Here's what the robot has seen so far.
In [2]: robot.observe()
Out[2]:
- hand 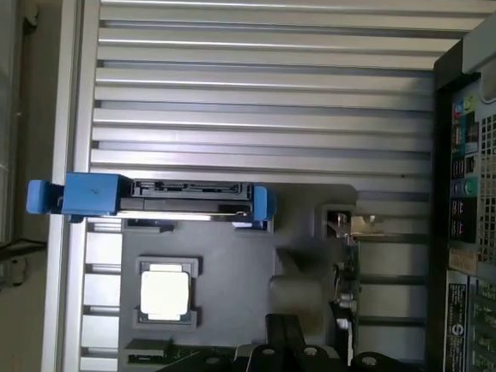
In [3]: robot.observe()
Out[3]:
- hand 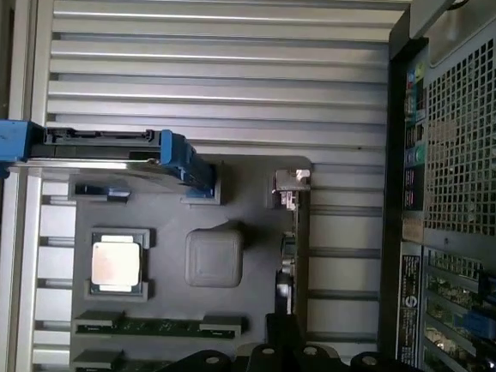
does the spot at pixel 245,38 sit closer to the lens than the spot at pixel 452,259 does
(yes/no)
no
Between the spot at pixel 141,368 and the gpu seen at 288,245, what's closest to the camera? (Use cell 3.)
the gpu seen at 288,245
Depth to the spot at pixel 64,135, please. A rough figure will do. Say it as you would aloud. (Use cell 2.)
thirty-three centimetres
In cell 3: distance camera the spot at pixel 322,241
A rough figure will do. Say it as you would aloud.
thirty-one centimetres
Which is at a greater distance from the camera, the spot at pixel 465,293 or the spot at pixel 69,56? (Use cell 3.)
the spot at pixel 69,56
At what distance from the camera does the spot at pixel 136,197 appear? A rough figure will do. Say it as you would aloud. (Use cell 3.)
thirty-one centimetres
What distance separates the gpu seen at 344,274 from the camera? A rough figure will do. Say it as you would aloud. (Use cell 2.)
twenty-five centimetres
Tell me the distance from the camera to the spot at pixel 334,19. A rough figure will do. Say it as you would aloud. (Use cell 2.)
thirty-three centimetres
